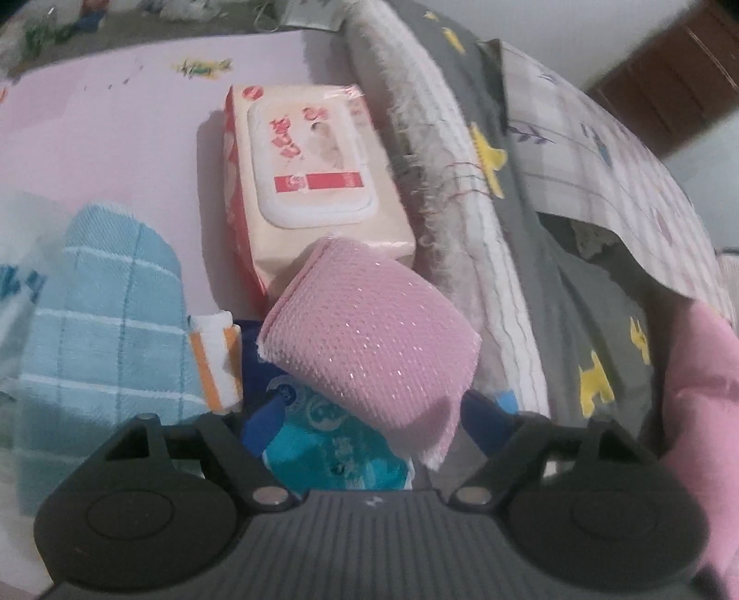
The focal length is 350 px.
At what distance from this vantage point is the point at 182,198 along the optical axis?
0.730 feet

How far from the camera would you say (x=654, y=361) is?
14.61 inches

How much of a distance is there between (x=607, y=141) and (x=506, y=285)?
0.372m

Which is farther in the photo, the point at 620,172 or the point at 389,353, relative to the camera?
the point at 620,172

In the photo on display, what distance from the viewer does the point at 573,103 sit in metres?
0.347

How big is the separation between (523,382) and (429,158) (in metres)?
0.170

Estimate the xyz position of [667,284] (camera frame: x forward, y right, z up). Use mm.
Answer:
(342, 403, 43)

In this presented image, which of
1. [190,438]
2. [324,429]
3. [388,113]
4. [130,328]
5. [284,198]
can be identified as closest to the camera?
[190,438]

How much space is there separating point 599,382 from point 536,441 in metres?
0.289

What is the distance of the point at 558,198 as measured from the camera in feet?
0.963

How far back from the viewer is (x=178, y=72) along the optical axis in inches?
9.91

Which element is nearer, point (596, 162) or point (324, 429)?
point (324, 429)

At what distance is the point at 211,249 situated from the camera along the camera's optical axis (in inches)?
8.74

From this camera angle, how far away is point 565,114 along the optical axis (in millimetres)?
329

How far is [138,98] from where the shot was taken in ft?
0.744

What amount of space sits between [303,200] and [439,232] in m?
0.089

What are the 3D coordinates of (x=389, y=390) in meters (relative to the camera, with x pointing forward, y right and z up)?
(0.131, 0.007, -0.028)

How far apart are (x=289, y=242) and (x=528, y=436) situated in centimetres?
16.0

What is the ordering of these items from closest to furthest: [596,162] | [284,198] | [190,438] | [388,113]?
[190,438], [284,198], [388,113], [596,162]

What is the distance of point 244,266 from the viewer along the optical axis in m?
0.196

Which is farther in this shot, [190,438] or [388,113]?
[388,113]

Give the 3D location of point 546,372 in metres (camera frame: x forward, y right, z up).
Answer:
(0.222, 0.125, -0.040)

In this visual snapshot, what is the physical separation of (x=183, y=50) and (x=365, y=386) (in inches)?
16.12
